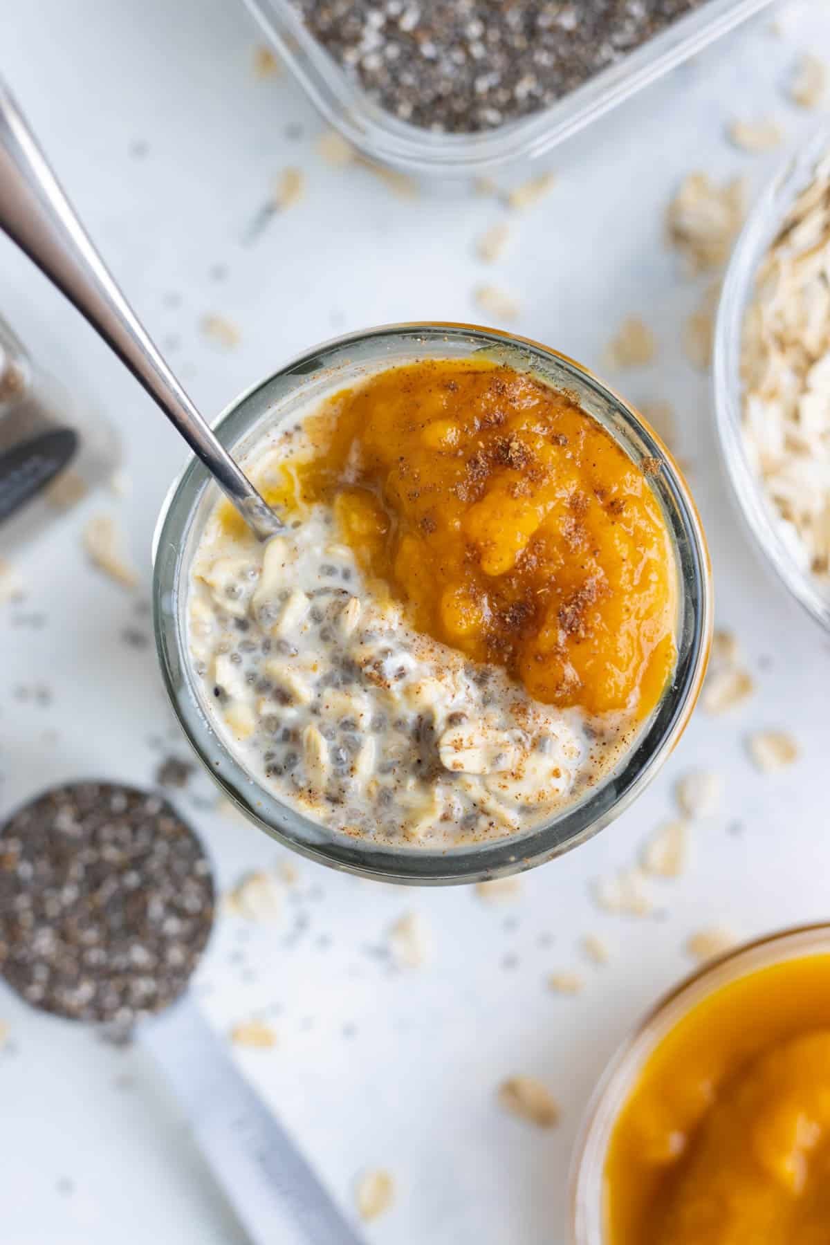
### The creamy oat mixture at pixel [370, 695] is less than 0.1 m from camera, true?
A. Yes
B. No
B. No

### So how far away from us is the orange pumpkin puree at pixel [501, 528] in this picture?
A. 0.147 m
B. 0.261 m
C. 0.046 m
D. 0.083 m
B. 0.261 m

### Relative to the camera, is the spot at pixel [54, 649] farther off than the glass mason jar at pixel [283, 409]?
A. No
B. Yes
B. Yes

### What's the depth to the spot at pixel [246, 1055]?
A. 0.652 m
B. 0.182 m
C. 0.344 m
C. 0.344 m

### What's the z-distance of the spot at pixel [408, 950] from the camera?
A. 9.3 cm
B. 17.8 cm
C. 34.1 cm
C. 34.1 cm

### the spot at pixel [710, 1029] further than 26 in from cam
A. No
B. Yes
A. No

